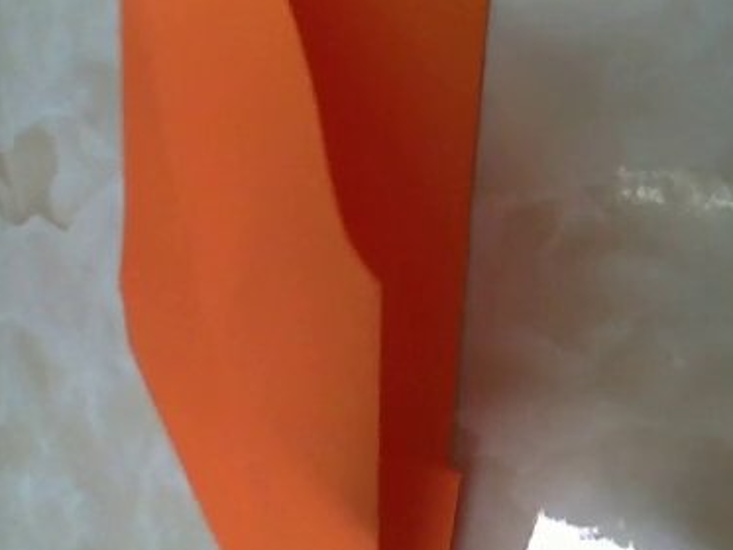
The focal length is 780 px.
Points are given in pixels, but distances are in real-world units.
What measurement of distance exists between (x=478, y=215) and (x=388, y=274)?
0.68 inches

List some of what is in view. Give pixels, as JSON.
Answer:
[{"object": "plane", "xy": [305, 234]}]

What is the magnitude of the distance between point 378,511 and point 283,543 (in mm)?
28

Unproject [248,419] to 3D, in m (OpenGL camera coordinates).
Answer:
(-0.023, -0.028, -0.148)

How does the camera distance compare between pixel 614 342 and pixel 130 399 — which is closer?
pixel 614 342

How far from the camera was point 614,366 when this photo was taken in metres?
0.107

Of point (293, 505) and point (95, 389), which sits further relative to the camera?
point (95, 389)

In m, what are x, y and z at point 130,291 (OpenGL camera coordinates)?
(-0.055, -0.004, -0.178)

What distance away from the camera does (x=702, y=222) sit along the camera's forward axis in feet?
0.321

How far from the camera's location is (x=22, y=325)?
0.220m

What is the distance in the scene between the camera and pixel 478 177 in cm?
11.8

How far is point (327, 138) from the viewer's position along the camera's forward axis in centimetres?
12.7

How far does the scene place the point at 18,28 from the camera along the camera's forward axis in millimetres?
202

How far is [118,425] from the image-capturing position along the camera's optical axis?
191mm

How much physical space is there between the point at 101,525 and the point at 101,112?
0.108 metres

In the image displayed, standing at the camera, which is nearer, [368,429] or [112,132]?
[368,429]

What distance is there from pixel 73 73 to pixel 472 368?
0.416ft

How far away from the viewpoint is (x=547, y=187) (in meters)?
0.111
